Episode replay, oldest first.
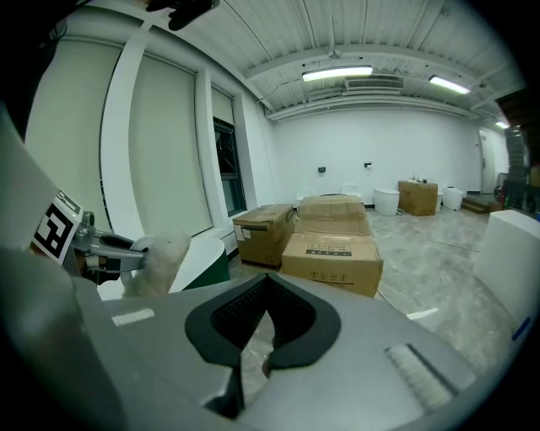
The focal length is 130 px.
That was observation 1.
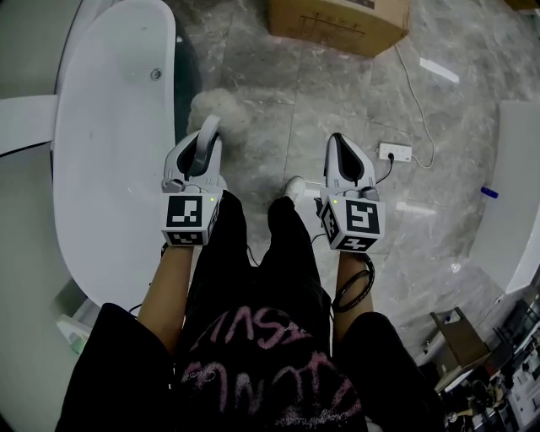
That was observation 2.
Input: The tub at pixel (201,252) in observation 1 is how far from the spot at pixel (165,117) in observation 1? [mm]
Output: approx. 1327 mm
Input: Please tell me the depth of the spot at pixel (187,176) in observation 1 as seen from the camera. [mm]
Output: approx. 1167 mm
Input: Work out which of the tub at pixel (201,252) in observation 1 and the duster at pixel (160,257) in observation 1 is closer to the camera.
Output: the duster
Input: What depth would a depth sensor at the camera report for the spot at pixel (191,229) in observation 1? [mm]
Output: approx. 1199 mm
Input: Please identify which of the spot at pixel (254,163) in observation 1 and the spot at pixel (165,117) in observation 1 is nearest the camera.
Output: the spot at pixel (165,117) in observation 1
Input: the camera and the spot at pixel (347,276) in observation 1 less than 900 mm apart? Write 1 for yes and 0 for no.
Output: 1
